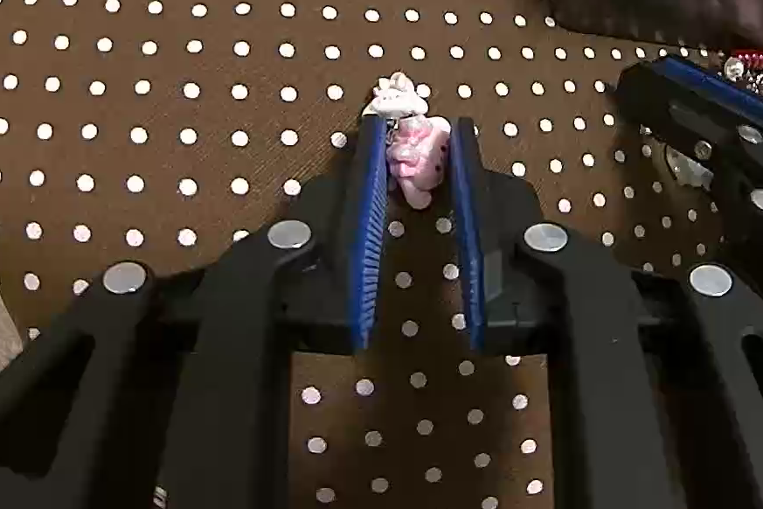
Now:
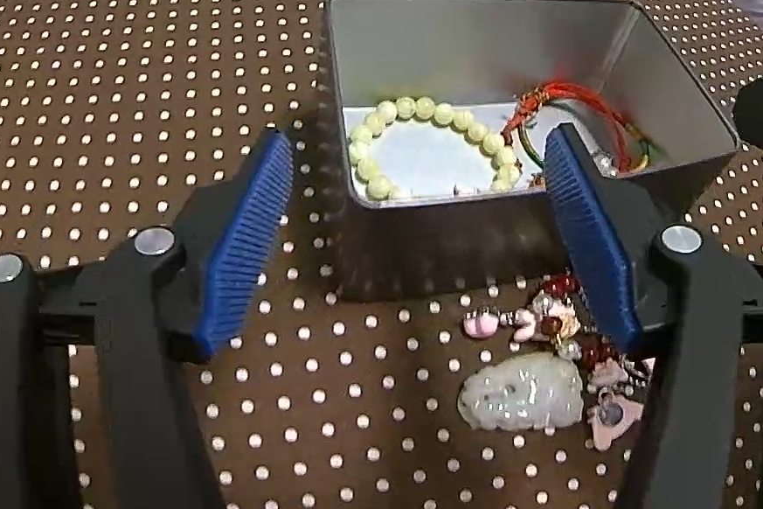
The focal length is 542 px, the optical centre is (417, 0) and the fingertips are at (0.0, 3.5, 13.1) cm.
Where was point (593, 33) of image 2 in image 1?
out of view
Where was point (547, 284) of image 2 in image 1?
[731, 54]
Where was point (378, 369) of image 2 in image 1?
[598, 104]
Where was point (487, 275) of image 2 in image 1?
[679, 36]
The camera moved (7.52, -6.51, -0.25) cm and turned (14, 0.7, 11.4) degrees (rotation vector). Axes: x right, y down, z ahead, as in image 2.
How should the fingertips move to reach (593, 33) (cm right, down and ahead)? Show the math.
Match in image 1: out of view, so can't triangulate
Depth by eye ~ 24.2 cm
Right of the camera ~ 8.2 cm
Down from the camera ~ 1.5 cm
From the fingertips = (right, down, depth) - fingertips = (8.2, 1.5, 24.2) - (0.0, 3.5, 13.1) = (8.2, -2.0, 11.1) cm
Would closing now pinch that exact spot? no
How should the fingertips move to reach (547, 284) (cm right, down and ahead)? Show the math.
Match in image 1: (731, 54)
Lens distortion: too large to triangulate
Depth by eye ~ 17.5 cm
Right of the camera ~ 4.8 cm
Down from the camera ~ 10.4 cm
From the fingertips = (right, down, depth) - fingertips = (4.8, 10.4, 17.5) - (0.0, 3.5, 13.1) = (4.8, 6.9, 4.4) cm
Would closing now pinch that exact spot? no
